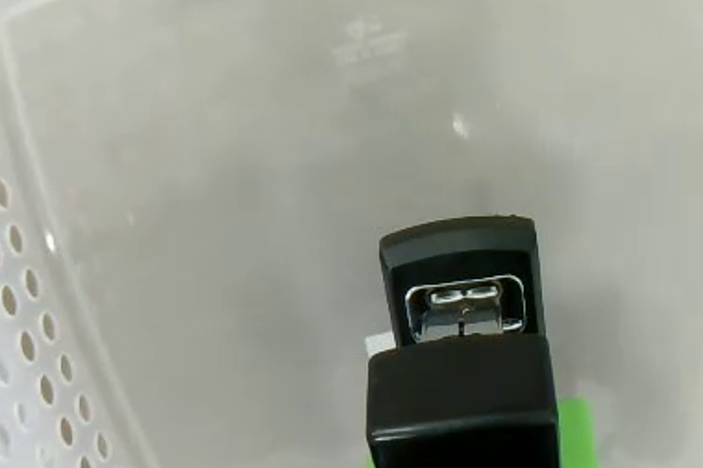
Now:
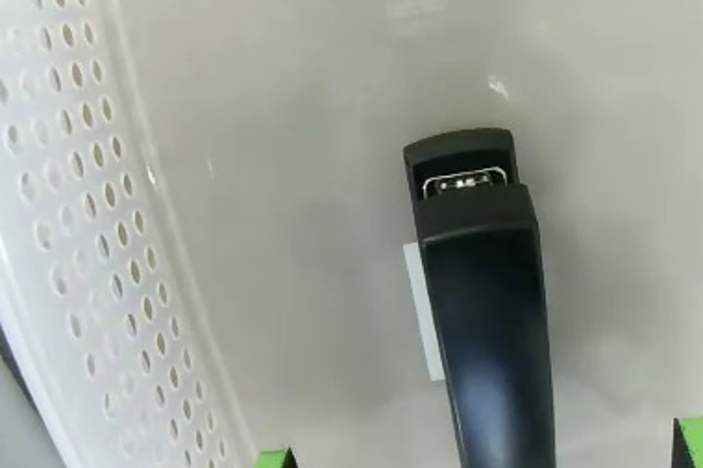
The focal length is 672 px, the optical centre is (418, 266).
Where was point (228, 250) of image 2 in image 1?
[159, 352]
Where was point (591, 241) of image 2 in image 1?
[589, 318]
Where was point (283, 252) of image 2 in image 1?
[224, 352]
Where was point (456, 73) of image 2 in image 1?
[419, 128]
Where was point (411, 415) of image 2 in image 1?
out of view
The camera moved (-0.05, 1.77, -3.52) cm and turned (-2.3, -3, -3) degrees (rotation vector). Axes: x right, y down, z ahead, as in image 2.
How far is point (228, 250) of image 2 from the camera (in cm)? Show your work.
Match in image 1: (159, 352)
Lens distortion: too large to triangulate
Depth by eye ≈ 20.9 cm
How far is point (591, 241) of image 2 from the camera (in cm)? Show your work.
Match in image 1: (589, 318)
Lens distortion: small
Without the rotation = (589, 318) rotated by (2.3, 3, 3) degrees = (624, 301)
Disparity in y = 301 − 241 = 60 px
Pixels from centre = 301 − 266 = 35 px
Depth = (focal length × move down − pixels from centre × move ahead) / disparity = (672 × 1.77 − 35 × (-3.52)) / 60 = (1189.44 − (-123.2)) / 60 = 1312.64 / 60 = 21.9 cm
